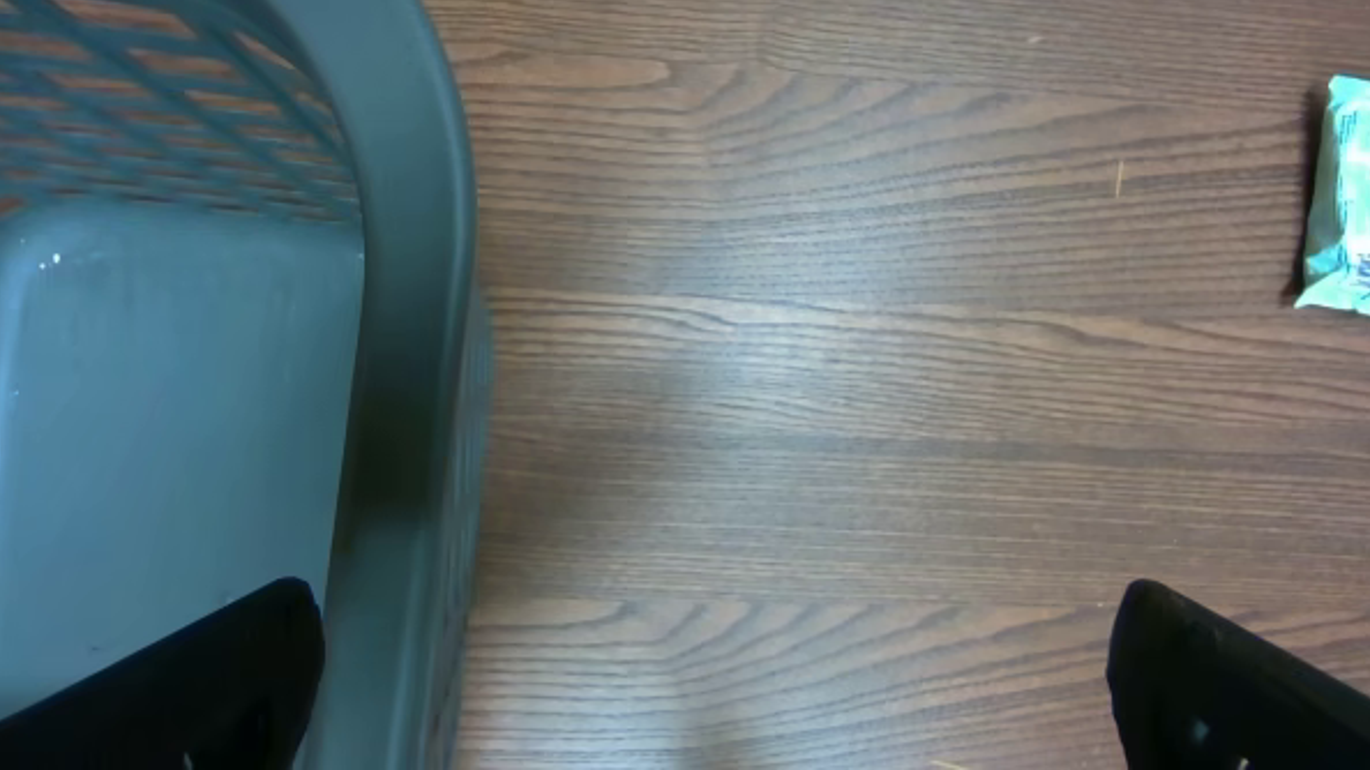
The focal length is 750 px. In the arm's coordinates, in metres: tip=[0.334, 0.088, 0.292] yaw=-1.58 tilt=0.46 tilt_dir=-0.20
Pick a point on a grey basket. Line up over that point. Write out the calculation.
Grey basket: at (227, 323)
Going straight down, the gripper lands at: (647, 420)
Gap right in the picture ≈ -0.203 m
Gap up in the picture ≈ 0.048 m
Picture right, in the arm's axes = (cos(yaw), sin(yaw)) = (cos(-1.58), sin(-1.58)) = (-0.009, -1.000)
Picture up, in the arm's axes = (-sin(yaw), cos(yaw)) = (1.000, -0.009)
Move = gap right × picture right + gap up × picture up = -0.203 × (-0.009, -1.000) + 0.048 × (1.000, -0.009) = (0.050, 0.203) m
Goal = tip + move = (0.334, 0.088) + (0.050, 0.203) = (0.384, 0.291) m
Distance to move = √(0.050² + 0.203²) = 0.209 m
Already lined up (within 0.02 m)? 0.209 ≥ 0.02, so no
